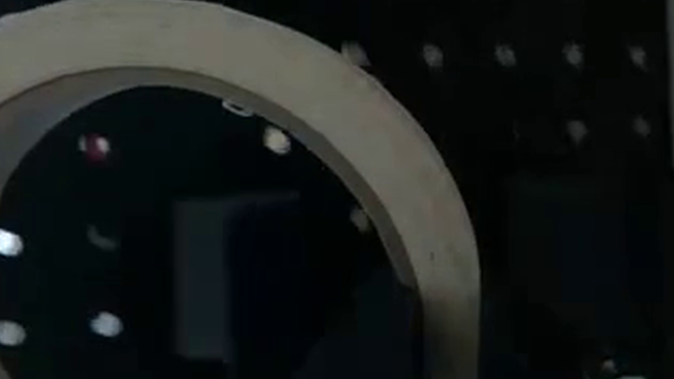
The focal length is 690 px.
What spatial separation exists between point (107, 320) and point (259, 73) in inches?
6.94

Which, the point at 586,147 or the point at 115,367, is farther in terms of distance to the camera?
the point at 586,147

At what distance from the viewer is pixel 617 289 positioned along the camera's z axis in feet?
0.878

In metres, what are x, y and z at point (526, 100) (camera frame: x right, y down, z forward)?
(0.080, -0.037, 0.283)

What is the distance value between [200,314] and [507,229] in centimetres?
12.4

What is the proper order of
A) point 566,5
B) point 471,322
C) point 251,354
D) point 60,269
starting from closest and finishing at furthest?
point 471,322, point 251,354, point 60,269, point 566,5

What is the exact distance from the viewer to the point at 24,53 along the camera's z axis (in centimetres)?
10.4

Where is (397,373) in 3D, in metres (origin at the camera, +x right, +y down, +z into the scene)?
(0.006, 0.019, 0.071)

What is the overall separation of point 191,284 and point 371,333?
0.601 feet

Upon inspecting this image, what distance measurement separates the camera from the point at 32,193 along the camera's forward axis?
249mm

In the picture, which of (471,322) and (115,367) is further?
(115,367)

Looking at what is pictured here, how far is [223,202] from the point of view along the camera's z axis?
0.252 m

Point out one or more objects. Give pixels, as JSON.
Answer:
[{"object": "ring", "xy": [446, 250]}]

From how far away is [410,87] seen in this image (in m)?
0.272

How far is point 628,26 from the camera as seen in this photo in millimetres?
292

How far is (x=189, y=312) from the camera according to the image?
255mm

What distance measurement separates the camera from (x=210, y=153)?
0.846ft

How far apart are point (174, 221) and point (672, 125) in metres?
0.218
